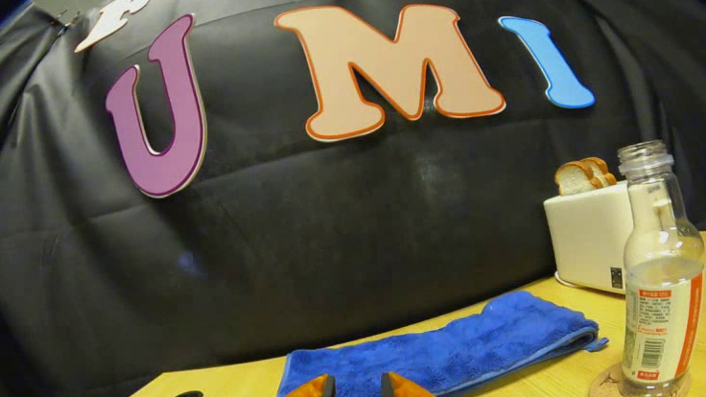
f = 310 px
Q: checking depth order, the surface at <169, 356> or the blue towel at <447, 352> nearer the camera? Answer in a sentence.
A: Comparing how far the surface at <169, 356> and the blue towel at <447, 352> are from the camera, the nearer is the blue towel at <447, 352>.
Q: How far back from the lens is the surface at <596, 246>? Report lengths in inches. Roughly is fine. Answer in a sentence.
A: The camera sees the surface at <596, 246> at a depth of 12 in.
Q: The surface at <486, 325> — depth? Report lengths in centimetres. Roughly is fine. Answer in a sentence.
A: The z-distance from the camera to the surface at <486, 325> is 28 cm.
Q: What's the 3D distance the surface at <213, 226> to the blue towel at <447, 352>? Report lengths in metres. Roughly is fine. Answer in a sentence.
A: The blue towel at <447, 352> lies at a distance from the surface at <213, 226> of about 0.37 m.
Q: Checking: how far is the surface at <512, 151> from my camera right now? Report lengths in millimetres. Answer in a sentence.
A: The estimated depth of the surface at <512, 151> from the camera is 453 mm.
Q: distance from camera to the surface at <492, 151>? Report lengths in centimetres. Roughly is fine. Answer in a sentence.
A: The surface at <492, 151> lies at roughly 45 cm from the camera.
